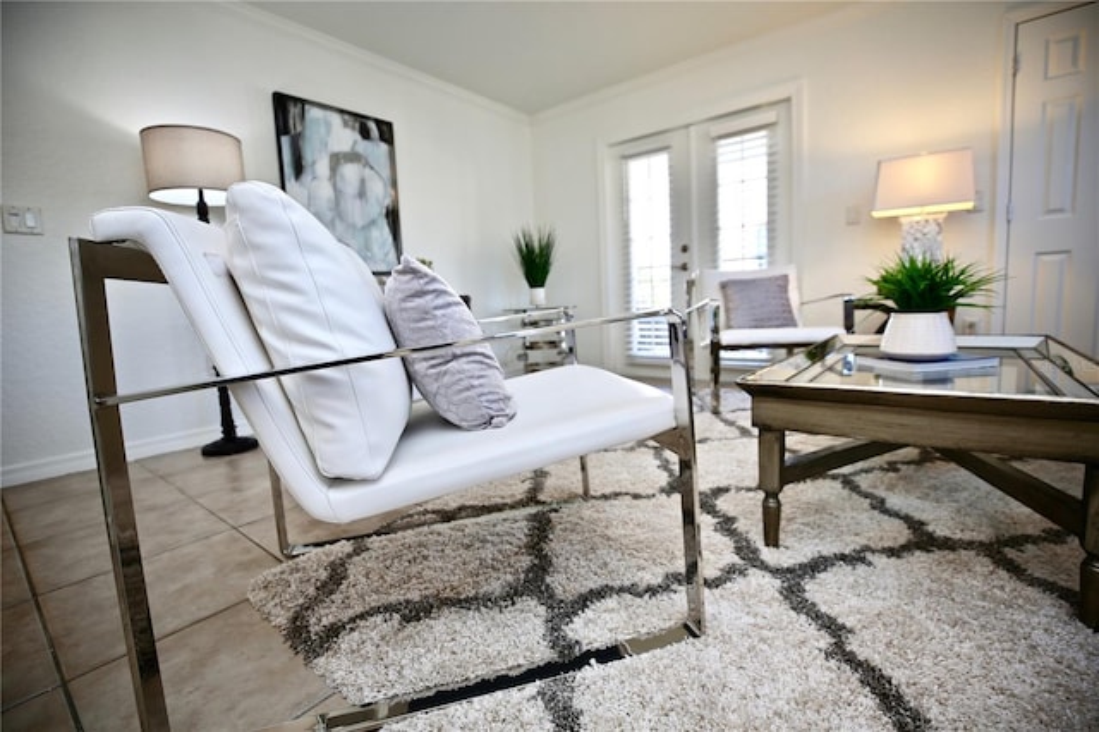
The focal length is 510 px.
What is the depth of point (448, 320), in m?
0.91
